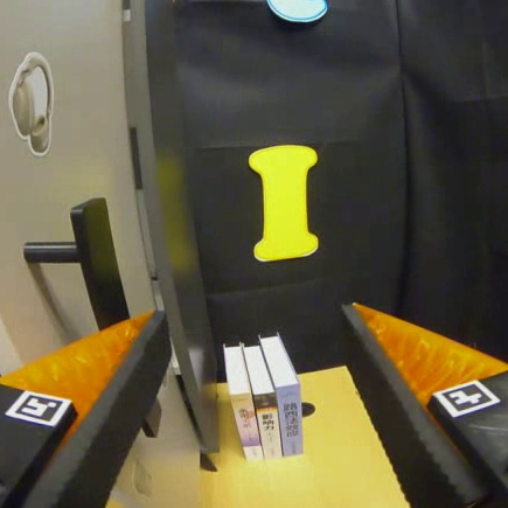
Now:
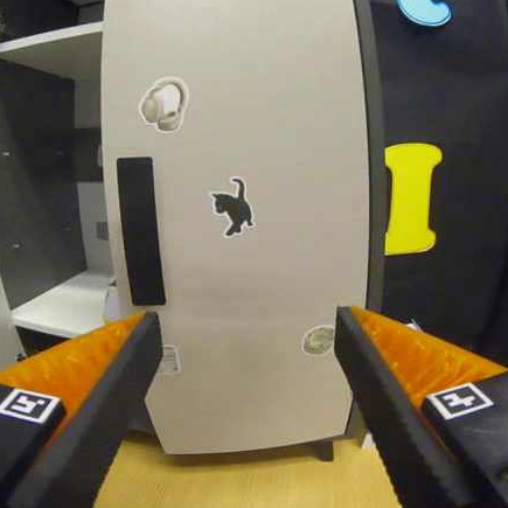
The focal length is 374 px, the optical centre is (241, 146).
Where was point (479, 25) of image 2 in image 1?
[362, 17]
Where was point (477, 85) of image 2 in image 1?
[356, 81]
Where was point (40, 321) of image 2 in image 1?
out of view
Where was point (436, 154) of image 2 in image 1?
[310, 156]
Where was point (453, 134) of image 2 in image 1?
[331, 134]
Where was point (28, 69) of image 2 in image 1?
out of view
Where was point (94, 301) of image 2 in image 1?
out of view
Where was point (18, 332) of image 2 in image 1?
out of view
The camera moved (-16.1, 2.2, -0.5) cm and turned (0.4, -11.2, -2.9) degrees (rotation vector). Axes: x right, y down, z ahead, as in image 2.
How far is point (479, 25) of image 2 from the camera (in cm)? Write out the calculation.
Same point in image 1: (362, 17)
Lens distortion: too large to triangulate
Depth ~ 88.4 cm
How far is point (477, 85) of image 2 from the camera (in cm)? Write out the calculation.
Same point in image 1: (356, 81)
Lens distortion: too large to triangulate
Depth ~ 88.2 cm
